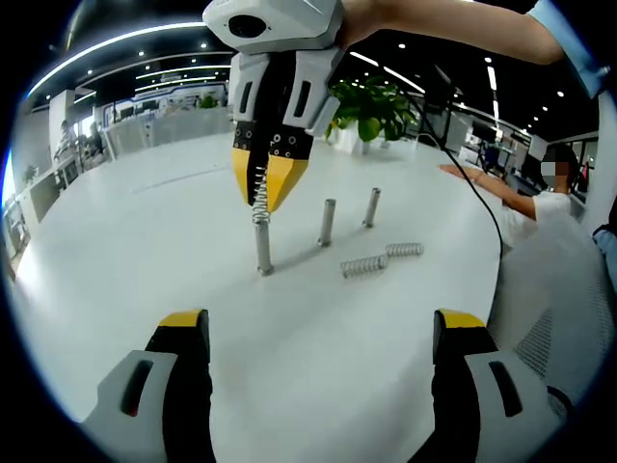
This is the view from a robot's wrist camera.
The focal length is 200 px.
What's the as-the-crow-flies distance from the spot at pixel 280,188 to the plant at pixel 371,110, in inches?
Roughly 22 in.

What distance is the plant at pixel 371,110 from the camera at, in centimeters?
The depth is 56 cm.

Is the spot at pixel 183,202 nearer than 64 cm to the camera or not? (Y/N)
Y

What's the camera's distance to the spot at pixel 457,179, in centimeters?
I'd say 66 cm.

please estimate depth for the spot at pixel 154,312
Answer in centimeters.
14 cm, roughly.

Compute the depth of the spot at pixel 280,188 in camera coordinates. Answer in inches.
Roughly 6 in.

